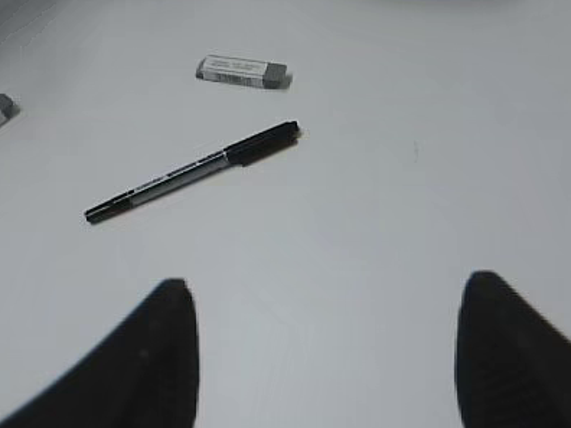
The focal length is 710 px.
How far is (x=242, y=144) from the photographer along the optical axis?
431mm

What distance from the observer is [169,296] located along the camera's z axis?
0.110 meters

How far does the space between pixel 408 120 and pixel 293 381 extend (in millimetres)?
175

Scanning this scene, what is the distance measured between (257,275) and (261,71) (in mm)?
147

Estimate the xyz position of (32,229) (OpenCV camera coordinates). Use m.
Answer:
(-0.148, 0.009, 0.431)

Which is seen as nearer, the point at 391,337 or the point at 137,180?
the point at 391,337

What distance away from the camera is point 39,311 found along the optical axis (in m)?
0.399

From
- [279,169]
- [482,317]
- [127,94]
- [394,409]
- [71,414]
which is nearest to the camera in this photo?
[71,414]

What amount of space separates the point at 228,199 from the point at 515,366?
1.109 feet

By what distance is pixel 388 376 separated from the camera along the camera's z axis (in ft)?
1.139

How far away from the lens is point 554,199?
15.14 inches

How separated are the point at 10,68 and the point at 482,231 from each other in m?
0.347

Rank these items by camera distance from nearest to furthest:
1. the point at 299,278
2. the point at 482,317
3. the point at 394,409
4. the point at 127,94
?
the point at 482,317 → the point at 394,409 → the point at 299,278 → the point at 127,94

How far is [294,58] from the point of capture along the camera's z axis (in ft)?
1.563

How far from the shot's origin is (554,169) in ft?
1.298

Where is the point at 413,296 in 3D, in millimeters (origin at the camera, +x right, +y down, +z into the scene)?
(67, 43, 368)

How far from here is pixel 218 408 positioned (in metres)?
0.353

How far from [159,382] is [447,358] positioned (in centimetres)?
27.1

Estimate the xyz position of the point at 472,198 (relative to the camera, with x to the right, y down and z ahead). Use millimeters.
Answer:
(106, -9, 394)

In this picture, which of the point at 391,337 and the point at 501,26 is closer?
the point at 391,337

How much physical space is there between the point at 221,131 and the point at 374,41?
123 mm

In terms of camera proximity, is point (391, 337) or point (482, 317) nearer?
point (482, 317)

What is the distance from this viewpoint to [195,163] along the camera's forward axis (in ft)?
1.406
